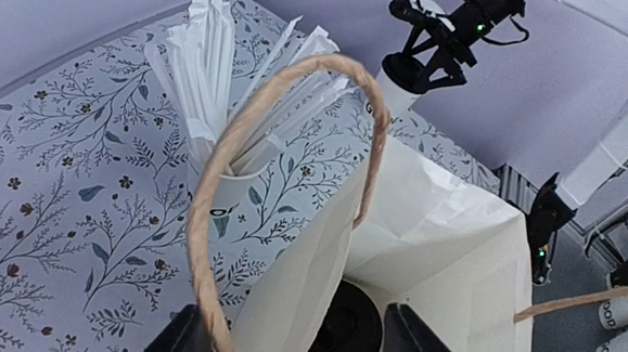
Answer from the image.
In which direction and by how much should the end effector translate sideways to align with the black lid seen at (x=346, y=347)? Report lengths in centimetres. Just about 3.8 cm right.
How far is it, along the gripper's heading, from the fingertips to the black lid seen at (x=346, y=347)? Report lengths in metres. 0.094 m or so.
